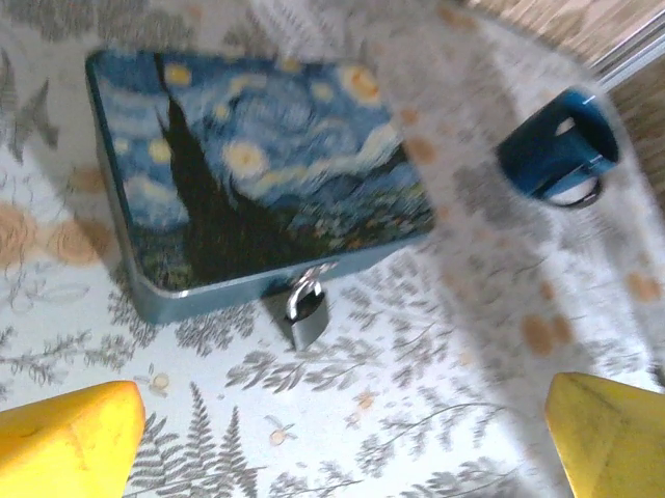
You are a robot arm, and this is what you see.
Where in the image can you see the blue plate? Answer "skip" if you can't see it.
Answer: skip
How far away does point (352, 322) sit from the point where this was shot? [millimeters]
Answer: ~286 millimeters
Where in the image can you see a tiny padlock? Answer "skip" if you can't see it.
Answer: (306, 312)
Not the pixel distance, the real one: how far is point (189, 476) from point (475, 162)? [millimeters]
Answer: ~376 millimeters
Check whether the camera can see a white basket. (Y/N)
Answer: N
